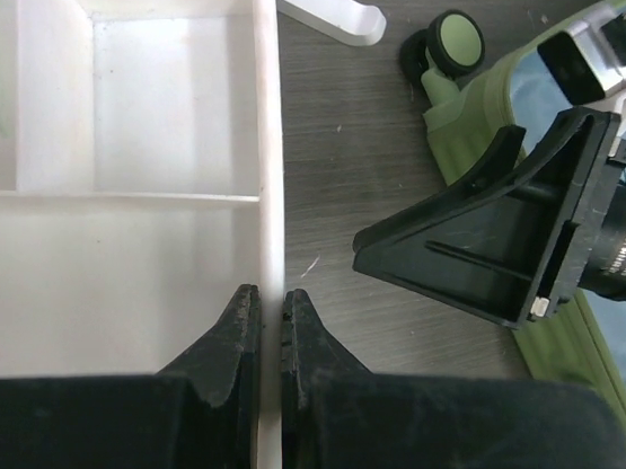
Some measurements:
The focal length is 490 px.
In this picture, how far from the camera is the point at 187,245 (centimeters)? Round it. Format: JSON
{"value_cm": 18}
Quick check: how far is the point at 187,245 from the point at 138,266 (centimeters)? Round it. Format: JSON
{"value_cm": 2}
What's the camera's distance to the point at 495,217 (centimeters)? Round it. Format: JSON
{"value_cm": 23}
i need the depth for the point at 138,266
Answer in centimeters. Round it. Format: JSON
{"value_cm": 18}
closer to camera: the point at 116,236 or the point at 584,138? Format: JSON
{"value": "point at 116,236"}
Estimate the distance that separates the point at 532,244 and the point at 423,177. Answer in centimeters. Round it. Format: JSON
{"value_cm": 23}
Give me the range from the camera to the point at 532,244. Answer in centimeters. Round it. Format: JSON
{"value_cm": 23}
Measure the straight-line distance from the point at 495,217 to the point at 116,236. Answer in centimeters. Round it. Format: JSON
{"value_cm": 17}
